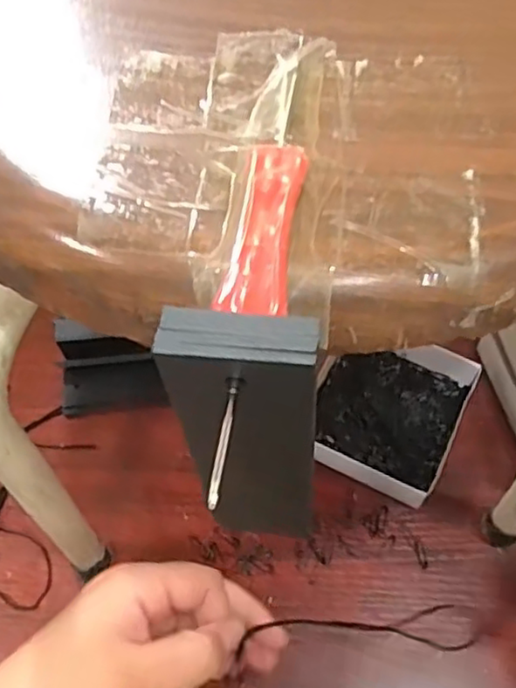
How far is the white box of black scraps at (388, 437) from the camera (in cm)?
45.5
